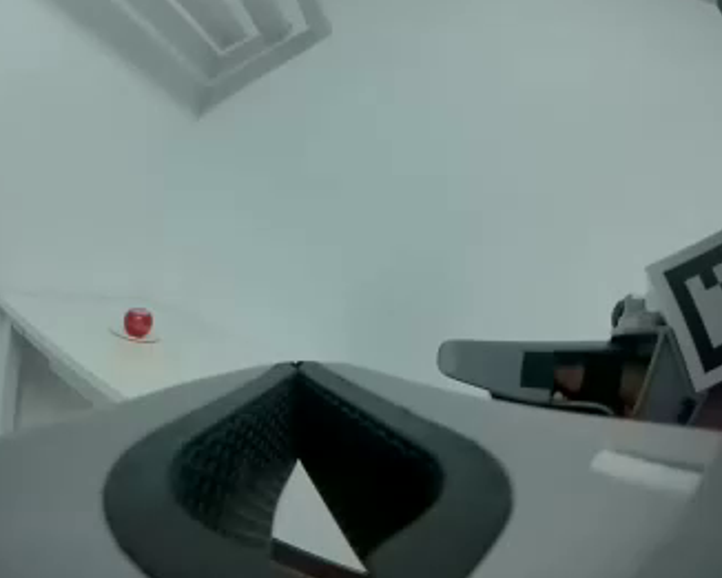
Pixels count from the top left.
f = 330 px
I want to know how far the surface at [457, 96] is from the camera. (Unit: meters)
Roughly 1.023 meters.
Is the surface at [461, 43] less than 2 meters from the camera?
yep
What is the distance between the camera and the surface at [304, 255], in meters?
Close to 1.112 meters.
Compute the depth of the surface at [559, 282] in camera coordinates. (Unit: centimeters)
Maybe 95.9 centimeters.
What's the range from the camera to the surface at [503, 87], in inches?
About 39.0 inches from the camera.
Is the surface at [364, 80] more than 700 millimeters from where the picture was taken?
yep
